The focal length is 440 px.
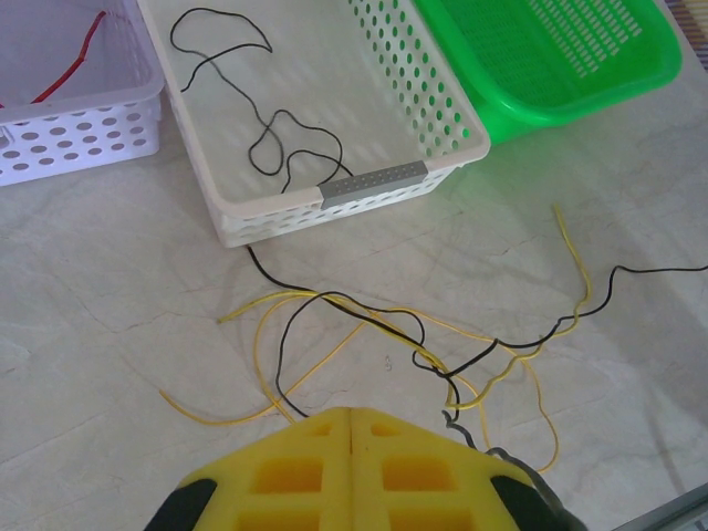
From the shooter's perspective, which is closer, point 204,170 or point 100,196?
point 204,170

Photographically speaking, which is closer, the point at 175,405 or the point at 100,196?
the point at 175,405

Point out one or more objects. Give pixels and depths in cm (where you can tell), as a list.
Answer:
- grey strip (374, 181): 28.0 cm
- white basket (266, 219)

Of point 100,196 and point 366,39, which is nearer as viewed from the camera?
point 100,196

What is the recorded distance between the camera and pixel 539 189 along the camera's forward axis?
1.431 ft

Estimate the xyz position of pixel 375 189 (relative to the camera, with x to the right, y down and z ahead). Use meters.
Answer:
(0.018, -0.051, 0.285)

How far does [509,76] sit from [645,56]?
0.128m

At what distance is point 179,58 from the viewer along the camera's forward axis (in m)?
0.365

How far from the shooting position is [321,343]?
0.320 m

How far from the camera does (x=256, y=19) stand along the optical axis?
0.403 metres

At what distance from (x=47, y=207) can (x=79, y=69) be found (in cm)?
11.9

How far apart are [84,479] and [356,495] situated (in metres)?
0.265

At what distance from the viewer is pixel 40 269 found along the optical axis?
284 mm

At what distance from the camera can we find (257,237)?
321 mm

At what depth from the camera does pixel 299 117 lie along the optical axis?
37.9 cm

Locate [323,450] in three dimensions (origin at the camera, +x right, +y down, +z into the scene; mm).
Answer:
(-4, 31, 72)

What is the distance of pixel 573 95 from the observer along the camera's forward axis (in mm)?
489

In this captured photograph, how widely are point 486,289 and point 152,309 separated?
0.875ft
